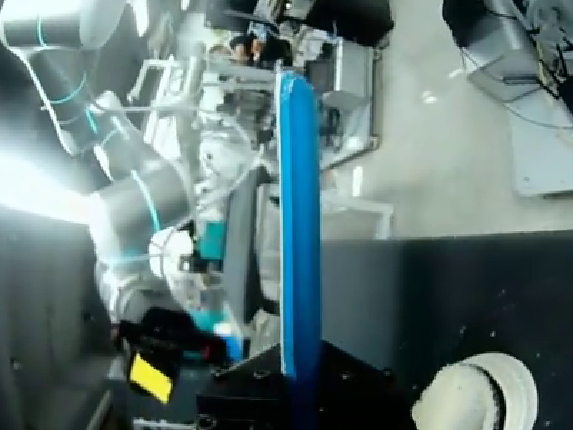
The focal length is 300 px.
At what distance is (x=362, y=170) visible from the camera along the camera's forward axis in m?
1.888

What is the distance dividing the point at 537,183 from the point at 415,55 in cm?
111.5

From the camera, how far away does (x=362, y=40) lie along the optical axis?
5.915ft

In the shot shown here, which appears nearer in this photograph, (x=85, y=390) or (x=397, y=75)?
(x=397, y=75)

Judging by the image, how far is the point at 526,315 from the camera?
14.5 centimetres

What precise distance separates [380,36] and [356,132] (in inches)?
29.06

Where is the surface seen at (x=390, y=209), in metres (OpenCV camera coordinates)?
(0.547, -0.034, 1.526)

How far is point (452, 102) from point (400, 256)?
1.178 metres

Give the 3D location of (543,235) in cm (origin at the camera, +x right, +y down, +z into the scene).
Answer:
(17.1, 1.0, 14.7)

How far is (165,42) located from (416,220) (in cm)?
550.2

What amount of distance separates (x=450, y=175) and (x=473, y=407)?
1.189 m

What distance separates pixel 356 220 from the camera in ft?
5.969

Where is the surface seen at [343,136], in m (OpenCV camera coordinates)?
(0.391, -0.549, 2.025)

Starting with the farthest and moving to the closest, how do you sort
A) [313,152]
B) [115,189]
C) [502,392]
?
[115,189]
[502,392]
[313,152]

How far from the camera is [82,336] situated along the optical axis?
12.490 feet

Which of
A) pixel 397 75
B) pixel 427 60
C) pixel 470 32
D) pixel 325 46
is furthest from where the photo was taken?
pixel 325 46

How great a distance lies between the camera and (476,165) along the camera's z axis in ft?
3.248

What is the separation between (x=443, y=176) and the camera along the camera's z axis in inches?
46.11

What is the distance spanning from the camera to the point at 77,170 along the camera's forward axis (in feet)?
10.990

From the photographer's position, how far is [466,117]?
1.053 m

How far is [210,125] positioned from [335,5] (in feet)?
7.984

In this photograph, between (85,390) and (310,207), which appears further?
(85,390)

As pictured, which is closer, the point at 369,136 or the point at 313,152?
the point at 313,152
